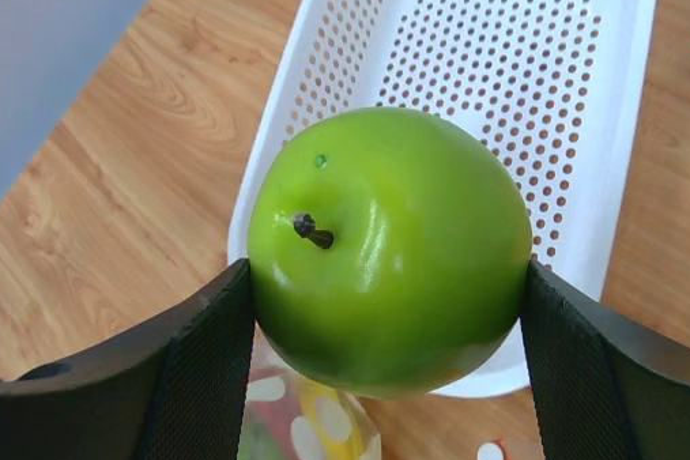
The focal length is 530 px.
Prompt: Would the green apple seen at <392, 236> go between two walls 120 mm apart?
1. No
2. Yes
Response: 2

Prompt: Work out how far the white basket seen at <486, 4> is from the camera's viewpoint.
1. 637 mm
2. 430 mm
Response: 2

